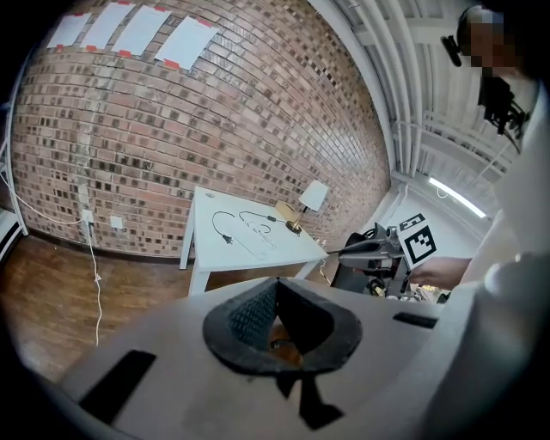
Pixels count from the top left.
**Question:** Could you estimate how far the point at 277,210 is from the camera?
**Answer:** 44.5 inches

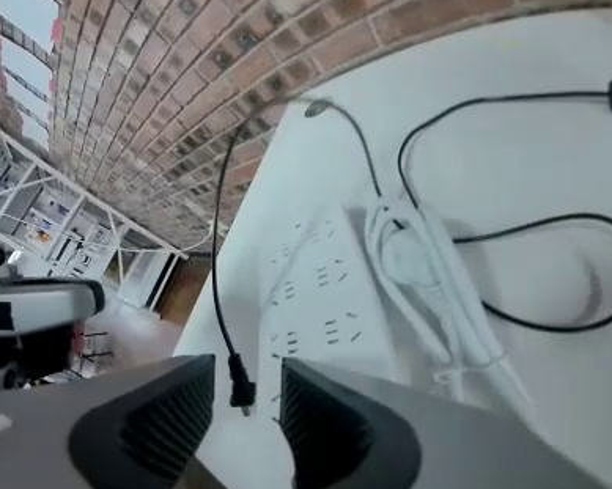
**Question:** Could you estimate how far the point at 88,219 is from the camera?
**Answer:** 74.1 inches

